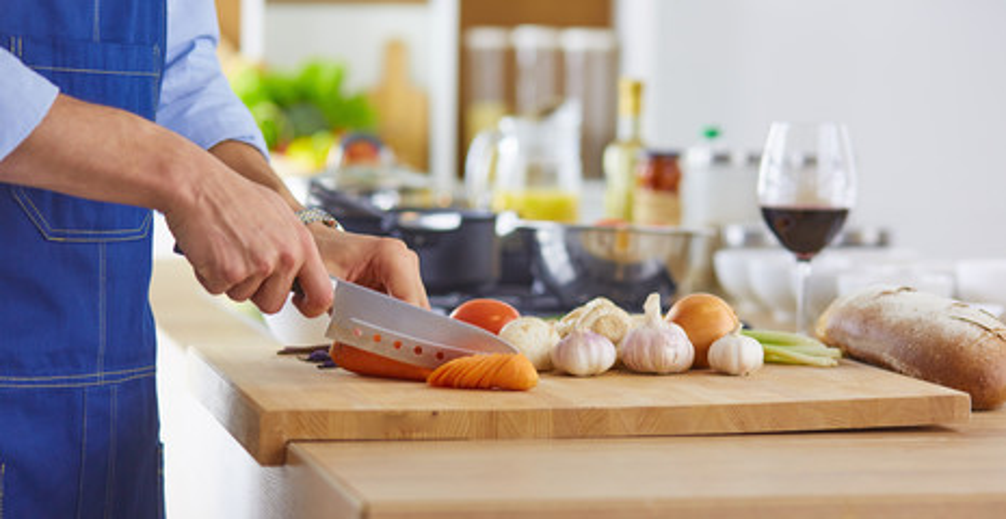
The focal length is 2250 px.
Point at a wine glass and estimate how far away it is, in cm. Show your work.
Position in the image: (805, 193)
Edge pixels: (799, 329), (810, 124)
Span in pixels = √((810 - 799)² + (329 - 124)²) = 205 px
Actual span ≈ 21.3 cm
Distance = focal length · actual span / span in pixels = 2250 · 21.3 / 205 = 233.8 cm
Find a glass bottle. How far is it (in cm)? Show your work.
Position in the image: (624, 152)
Edge pixels: (615, 219), (632, 81)
Span in pixels = √((632 - 615)² + (219 - 81)²) = 139 px
Actual span ≈ 21.6 cm
Distance = focal length · actual span / span in pixels = 2250 · 21.6 / 139 = 349.6 cm
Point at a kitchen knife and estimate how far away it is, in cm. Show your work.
Position in the image: (403, 329)
Edge pixels: (334, 312), (515, 351)
Span in pixels = √((515 - 334)² + (351 - 312)²) = 185 px
Actual span ≈ 16.5 cm
Distance = focal length · actual span / span in pixels = 2250 · 16.5 / 185 = 200.7 cm
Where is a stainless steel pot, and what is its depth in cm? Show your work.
Position in the image: (613, 260)
Edge pixels: (531, 258), (697, 264)
Span in pixels = √((697 - 531)² + (264 - 258)²) = 166 px
Actual span ≈ 20.1 cm
Distance = focal length · actual span / span in pixels = 2250 · 20.1 / 166 = 272.4 cm
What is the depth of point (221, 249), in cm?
194.4
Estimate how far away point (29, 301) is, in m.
2.136
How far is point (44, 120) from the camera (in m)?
1.925
